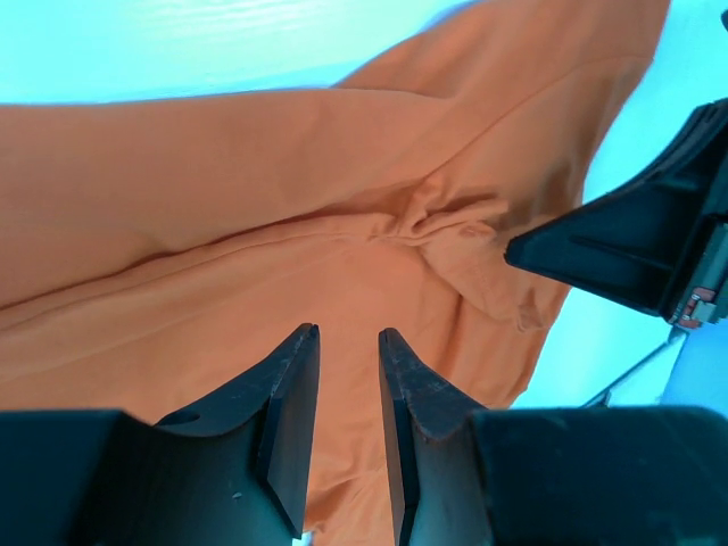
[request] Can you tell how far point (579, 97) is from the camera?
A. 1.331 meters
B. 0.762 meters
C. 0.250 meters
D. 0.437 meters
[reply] C.
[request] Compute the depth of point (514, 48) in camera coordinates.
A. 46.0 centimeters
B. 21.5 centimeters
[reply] B.
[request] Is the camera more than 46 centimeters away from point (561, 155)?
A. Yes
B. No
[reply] B.
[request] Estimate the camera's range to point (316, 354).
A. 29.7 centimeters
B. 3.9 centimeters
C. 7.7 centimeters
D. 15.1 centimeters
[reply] D.
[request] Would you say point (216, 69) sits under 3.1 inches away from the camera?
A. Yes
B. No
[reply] B.
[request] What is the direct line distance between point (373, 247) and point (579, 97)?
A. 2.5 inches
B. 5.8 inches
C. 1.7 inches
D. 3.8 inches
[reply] B.
